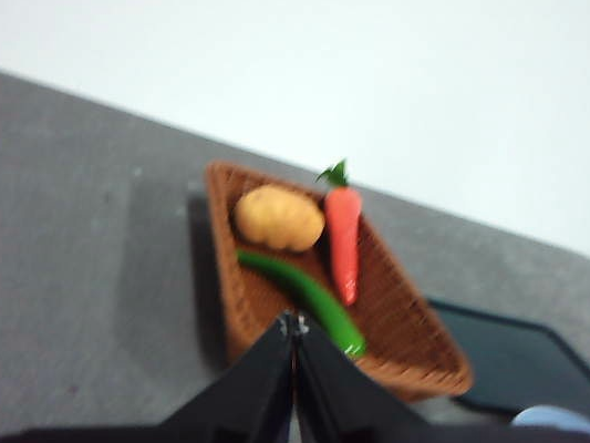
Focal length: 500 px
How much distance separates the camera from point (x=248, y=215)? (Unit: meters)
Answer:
About 0.487m from the camera.
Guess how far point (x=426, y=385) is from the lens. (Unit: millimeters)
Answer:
Approximately 342mm.
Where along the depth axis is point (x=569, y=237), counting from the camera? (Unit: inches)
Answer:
I'd say 42.2in.
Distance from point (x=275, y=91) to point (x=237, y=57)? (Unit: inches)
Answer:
approx 3.1in
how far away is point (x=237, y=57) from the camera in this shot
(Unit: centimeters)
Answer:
Roughly 73.0cm from the viewpoint.
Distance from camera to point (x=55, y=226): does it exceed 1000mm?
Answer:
no
